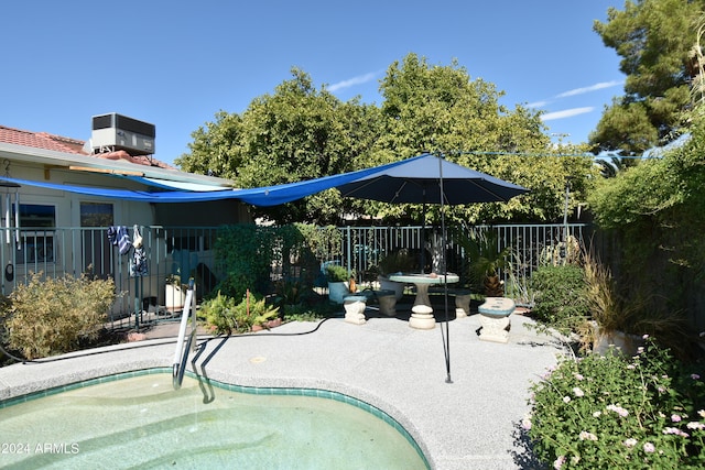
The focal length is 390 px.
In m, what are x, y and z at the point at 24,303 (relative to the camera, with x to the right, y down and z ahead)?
(-4.20, 0.88, 5.04)

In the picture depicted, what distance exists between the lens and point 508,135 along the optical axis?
11.3 m

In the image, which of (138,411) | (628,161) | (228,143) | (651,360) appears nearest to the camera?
(651,360)

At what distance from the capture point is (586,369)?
285 cm

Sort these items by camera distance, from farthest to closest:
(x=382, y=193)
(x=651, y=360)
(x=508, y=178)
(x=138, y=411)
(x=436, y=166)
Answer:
1. (x=508, y=178)
2. (x=382, y=193)
3. (x=436, y=166)
4. (x=138, y=411)
5. (x=651, y=360)

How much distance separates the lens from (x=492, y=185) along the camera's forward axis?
266 inches

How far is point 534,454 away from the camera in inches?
109

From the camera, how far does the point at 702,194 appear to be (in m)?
2.62

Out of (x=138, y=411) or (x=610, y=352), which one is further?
(x=138, y=411)

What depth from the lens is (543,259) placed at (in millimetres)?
8445

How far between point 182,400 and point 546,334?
5095 millimetres

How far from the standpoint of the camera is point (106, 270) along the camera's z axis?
26.0ft

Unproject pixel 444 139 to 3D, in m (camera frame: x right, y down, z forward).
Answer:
(2.59, -2.70, 11.06)

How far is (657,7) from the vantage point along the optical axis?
12.6 meters

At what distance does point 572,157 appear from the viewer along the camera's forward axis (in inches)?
408

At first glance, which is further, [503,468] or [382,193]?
[382,193]

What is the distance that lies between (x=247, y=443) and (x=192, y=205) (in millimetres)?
7422

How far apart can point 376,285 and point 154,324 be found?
19.7 feet

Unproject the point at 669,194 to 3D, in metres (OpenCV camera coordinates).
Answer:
(3.16, -0.41, 3.92)

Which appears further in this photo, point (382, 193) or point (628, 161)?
point (628, 161)

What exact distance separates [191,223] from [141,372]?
537cm

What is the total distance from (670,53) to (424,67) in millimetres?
7707

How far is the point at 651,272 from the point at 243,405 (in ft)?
18.4
